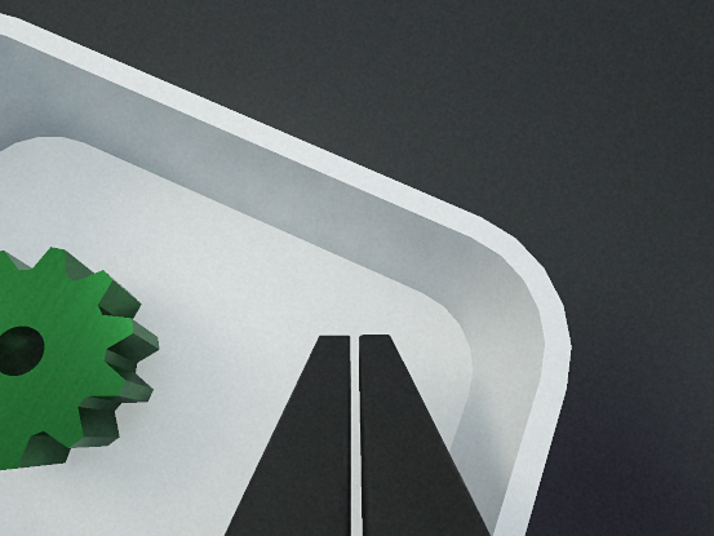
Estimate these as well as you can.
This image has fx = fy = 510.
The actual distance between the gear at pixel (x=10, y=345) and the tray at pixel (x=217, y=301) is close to 0.049 metres.
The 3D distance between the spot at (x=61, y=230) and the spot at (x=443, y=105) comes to 0.125 metres.
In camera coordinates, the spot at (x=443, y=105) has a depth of 0.173 metres.
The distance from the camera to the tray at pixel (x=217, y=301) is 0.141 metres.
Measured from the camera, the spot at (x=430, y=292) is 0.144 metres away.
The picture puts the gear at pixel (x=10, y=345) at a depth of 0.115 metres.
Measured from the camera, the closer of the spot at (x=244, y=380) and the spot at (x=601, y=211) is the spot at (x=244, y=380).
